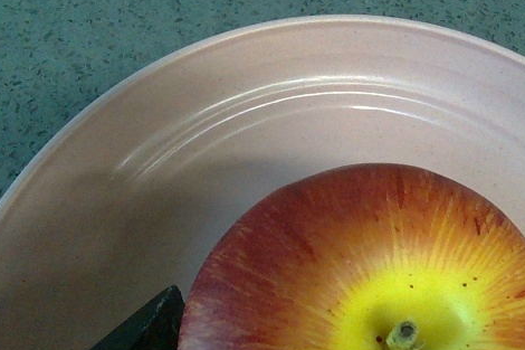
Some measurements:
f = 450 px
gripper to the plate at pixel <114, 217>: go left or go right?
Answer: Left
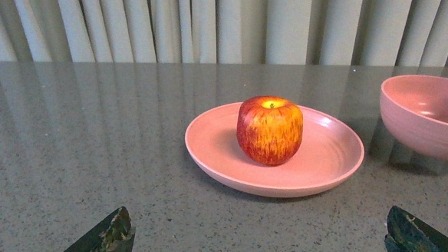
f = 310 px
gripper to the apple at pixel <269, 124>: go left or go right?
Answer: Right
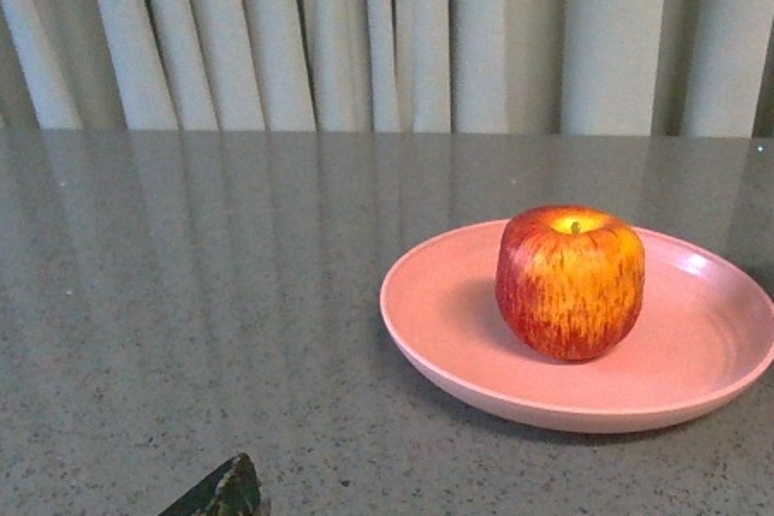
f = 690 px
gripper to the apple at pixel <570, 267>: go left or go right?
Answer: Right
